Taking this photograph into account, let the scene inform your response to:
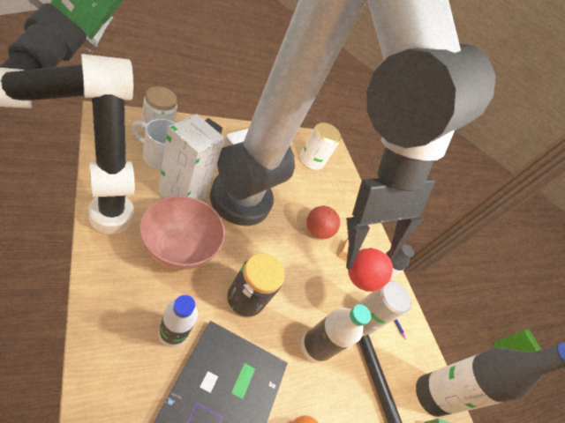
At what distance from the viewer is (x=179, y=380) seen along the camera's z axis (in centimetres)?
55.3

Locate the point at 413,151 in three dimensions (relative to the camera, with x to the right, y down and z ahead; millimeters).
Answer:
(162, -75, 443)

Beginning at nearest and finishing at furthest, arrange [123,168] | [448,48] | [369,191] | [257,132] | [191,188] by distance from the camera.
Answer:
[448,48] < [369,191] < [123,168] < [257,132] < [191,188]

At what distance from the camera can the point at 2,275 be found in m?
1.41

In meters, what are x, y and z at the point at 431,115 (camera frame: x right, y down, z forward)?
(0.162, -0.105, 0.392)

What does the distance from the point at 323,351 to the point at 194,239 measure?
1.061 ft

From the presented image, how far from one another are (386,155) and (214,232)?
372mm

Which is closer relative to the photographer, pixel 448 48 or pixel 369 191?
pixel 448 48

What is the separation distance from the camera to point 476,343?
2088mm

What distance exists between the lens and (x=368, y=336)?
2.323 ft

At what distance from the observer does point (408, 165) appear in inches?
18.23

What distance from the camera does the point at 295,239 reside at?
817 mm

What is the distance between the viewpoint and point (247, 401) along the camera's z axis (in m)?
0.57

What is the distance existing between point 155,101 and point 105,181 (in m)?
0.27

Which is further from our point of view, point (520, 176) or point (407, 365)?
point (520, 176)

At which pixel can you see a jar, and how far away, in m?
(159, 105), 0.767 m

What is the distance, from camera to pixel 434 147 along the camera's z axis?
441 millimetres

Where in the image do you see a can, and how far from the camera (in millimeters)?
[385, 306], 652 millimeters

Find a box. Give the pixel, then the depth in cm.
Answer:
(189, 159), 63.5 cm

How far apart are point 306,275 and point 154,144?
0.42 meters
